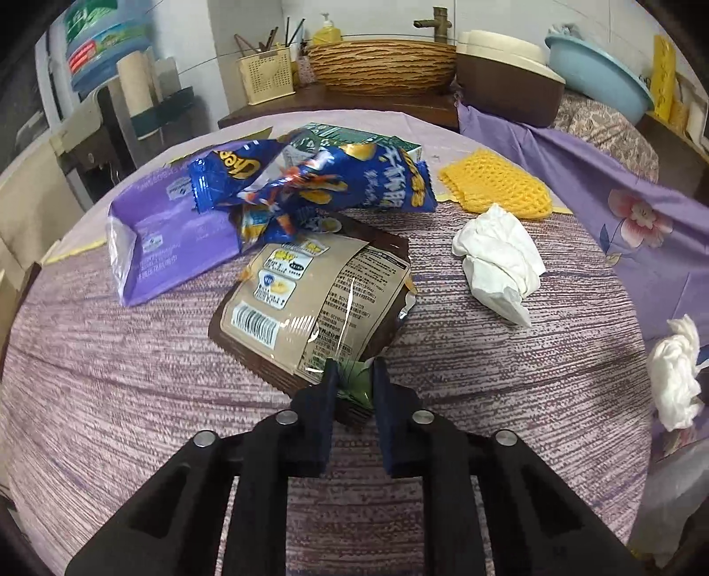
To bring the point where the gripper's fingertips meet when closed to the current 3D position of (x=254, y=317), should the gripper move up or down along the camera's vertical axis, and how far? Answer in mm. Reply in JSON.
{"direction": "up", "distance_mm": 25}

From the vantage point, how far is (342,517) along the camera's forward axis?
87 mm

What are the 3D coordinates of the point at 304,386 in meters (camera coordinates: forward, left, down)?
(0.119, 0.024, 0.041)

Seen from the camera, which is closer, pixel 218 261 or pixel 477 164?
pixel 218 261

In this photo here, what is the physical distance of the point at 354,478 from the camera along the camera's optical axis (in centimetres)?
9.8

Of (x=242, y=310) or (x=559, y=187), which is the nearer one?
(x=242, y=310)

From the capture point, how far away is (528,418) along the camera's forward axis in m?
0.107

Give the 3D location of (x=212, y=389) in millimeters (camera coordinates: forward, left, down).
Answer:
(125, 76, 49)

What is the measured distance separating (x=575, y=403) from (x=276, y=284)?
6.96 inches

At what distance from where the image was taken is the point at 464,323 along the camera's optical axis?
0.468 ft

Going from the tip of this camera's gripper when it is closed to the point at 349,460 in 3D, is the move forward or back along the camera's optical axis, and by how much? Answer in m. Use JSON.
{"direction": "back", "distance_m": 0.027}

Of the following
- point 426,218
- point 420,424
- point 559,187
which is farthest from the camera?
point 559,187

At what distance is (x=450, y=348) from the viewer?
0.134 meters

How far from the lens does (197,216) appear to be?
0.615 ft

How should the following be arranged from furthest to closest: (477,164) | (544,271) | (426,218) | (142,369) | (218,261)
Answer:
(477,164) > (426,218) > (218,261) > (544,271) > (142,369)

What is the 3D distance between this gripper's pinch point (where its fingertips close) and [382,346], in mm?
17

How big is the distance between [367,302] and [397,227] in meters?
0.088

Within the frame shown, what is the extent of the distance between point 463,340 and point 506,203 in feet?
0.427

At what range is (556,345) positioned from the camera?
0.129 metres

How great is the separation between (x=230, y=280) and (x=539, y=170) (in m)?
0.556

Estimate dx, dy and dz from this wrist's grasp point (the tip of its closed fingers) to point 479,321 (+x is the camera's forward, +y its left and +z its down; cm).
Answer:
(1.2, -7.0, -2.1)

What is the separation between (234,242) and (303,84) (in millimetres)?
801

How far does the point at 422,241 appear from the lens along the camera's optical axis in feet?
0.600

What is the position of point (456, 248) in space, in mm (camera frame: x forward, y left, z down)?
(161, -63, -30)

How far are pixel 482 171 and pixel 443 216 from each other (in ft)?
0.237

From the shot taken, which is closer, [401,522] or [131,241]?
[401,522]

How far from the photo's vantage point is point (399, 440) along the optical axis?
2.77 inches
